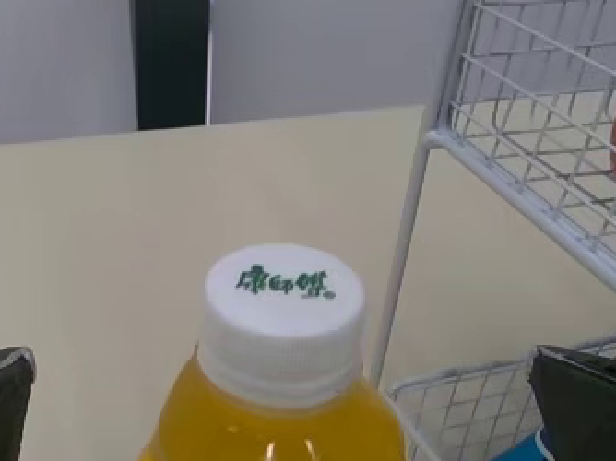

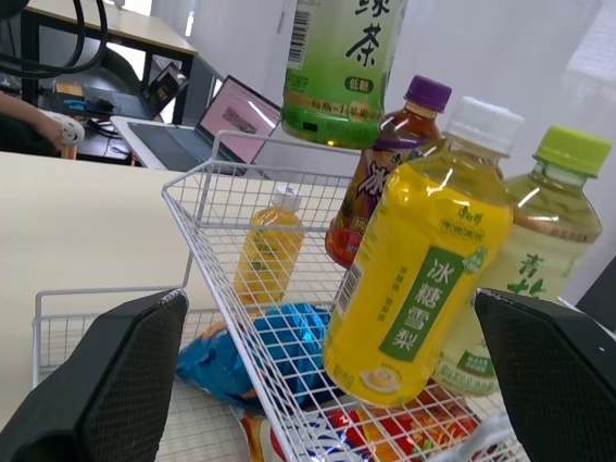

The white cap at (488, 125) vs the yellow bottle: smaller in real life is the white cap.
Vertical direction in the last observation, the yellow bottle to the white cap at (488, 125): up.
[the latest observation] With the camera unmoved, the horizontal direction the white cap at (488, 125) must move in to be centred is left.
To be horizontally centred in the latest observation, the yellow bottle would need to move left.
